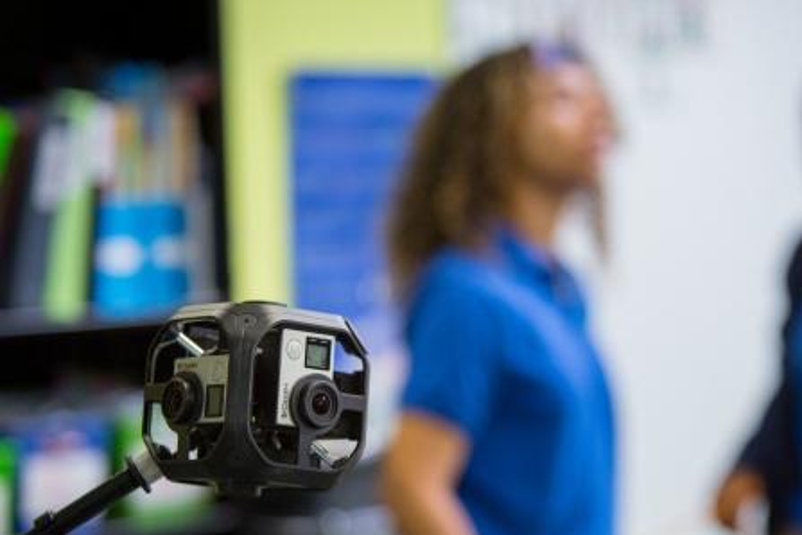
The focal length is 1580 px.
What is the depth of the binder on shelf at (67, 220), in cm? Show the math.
Edge pixels: (76, 91), (64, 319)
Physical span ≈ 38.2 cm
Apparent span = √((76 − 64)² + (319 − 91)²) = 228 px
Distance from the camera = focal length × physical span / apparent span = 1580 × 38.2 / 228 = 264.7 cm
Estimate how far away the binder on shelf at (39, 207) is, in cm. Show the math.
Edge pixels: (52, 108), (17, 308)
Physical span ≈ 33.3 cm
Apparent span = √((52 − 17)² + (308 − 108)²) = 203 px
Distance from the camera = focal length × physical span / apparent span = 1580 × 33.3 / 203 = 259.2 cm
